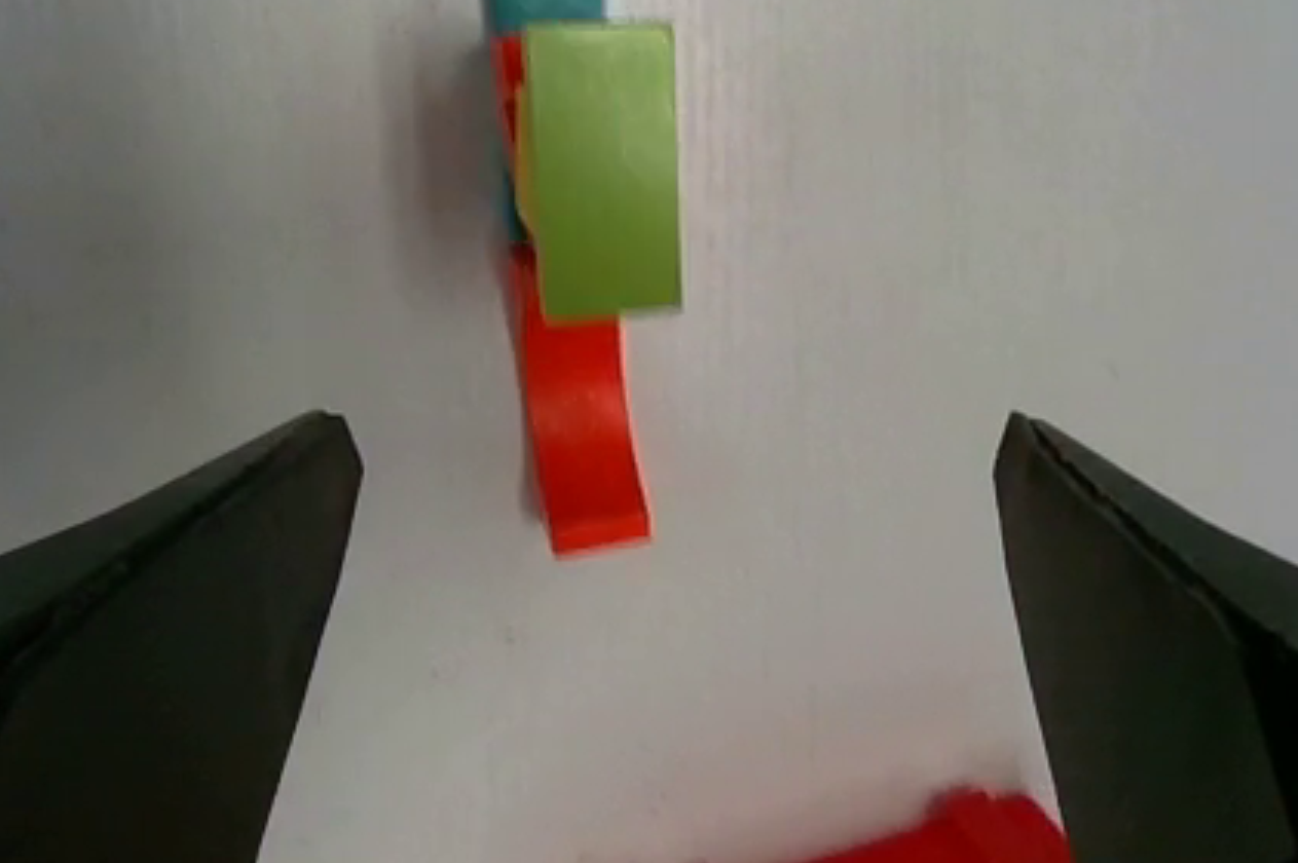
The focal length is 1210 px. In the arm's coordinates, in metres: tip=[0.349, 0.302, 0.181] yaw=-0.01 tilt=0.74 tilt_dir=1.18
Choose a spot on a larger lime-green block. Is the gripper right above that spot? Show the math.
Larger lime-green block: at (596, 75)
Spot straight below the gripper: (568, 329)
Gap right in the picture ≈ 0.006 m
Gap up in the picture ≈ 0.043 m
Picture right, in the arm's axes = (cos(yaw), sin(yaw)) = (cos(-0.01), sin(-0.01)) = (1.000, -0.010)
Picture up, in the arm's axes = (-sin(yaw), cos(yaw)) = (0.010, 1.000)
Move = gap right * picture right + gap up * picture up = 0.006 * (1.000, -0.010) + 0.043 * (0.010, 1.000) = (0.006, 0.043) m
Target = tip + move = (0.349, 0.302) + (0.006, 0.043) = (0.355, 0.345) m
Distance to move = sqrt(0.006^2 + 0.043^2) = 0.043 m
Lined up (within 0.02 m)? 0.043 >= 0.02, so no
